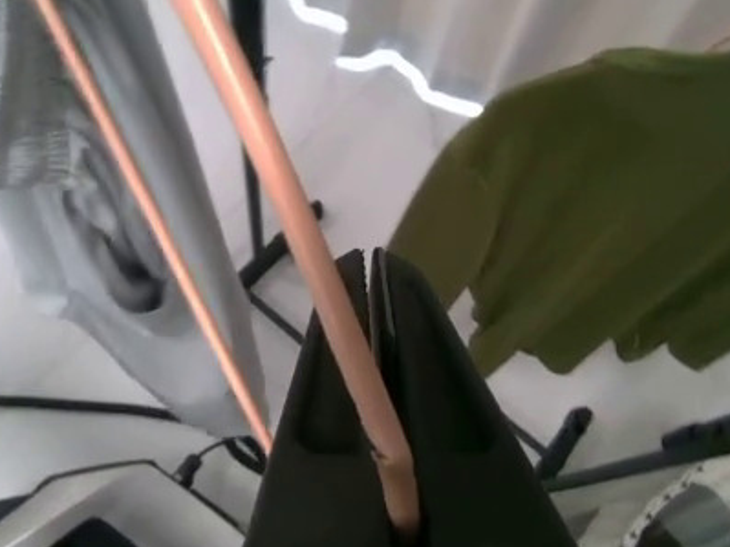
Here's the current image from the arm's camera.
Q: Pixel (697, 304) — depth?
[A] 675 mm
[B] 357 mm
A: [A]
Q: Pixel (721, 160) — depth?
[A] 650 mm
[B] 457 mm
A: [B]
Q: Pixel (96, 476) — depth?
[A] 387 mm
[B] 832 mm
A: [B]
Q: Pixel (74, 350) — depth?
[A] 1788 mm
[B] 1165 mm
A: [B]
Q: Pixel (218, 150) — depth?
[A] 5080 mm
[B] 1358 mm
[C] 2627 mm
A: [B]
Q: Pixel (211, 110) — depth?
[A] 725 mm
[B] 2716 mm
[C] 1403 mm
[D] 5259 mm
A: [C]
